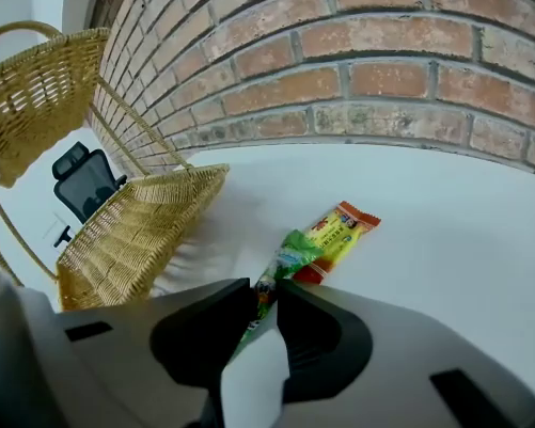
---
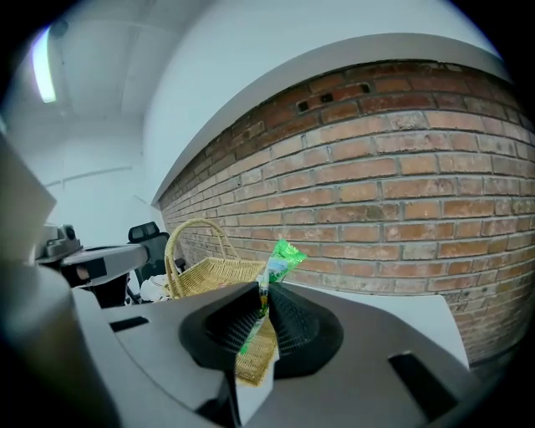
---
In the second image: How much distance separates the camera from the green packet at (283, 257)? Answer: 4.4 inches.
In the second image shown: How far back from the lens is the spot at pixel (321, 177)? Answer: 13.5 inches.
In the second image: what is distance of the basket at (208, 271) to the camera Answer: 12.7 inches.
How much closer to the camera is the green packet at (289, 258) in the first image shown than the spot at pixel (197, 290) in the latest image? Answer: 5.6 inches.
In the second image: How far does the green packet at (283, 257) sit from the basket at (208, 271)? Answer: 11.5 inches.
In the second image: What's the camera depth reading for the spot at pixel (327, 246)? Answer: 14.9 inches.
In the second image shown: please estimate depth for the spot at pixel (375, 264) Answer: 11.7 inches.
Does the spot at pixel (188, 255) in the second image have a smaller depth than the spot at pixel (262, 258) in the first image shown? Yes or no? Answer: No.
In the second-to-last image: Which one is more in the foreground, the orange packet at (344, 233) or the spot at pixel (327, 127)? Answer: The orange packet at (344, 233).
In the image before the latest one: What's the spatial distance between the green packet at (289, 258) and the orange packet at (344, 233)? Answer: 2.0 inches.
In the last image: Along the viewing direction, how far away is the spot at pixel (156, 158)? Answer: 34.6 inches.
